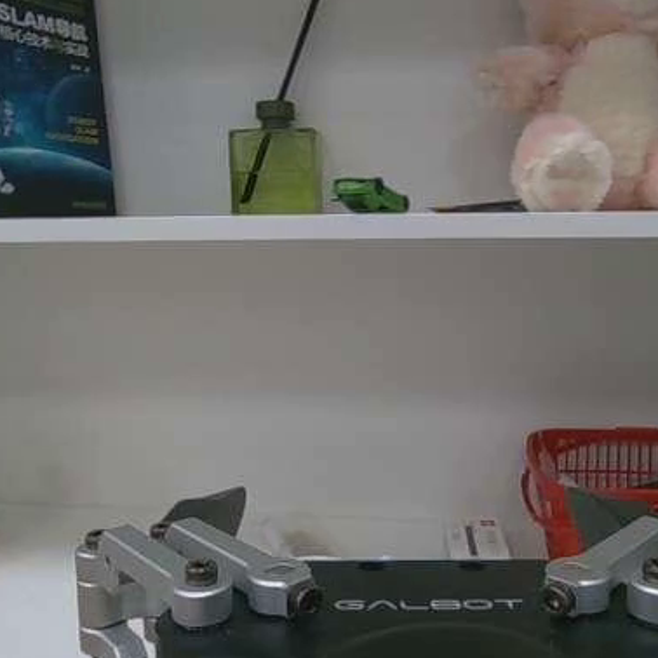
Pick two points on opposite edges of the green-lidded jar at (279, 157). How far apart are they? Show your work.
True size ≈ 9.3 cm
Edge pixels: (230, 157), (319, 157)
Size in pixels = 319 − 230 = 89 px
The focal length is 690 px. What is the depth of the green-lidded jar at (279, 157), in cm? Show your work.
Distance = focal length × true size / size in pixels = 690 × 9.3 / 89 = 72.1 cm
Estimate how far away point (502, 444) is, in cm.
76.3
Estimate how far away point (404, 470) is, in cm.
78.1
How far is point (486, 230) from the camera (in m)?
0.490
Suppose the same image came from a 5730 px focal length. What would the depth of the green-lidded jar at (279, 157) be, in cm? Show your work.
Distance = focal length × true size / size in pixels = 5730 × 9.3 / 89 = 598.8 cm
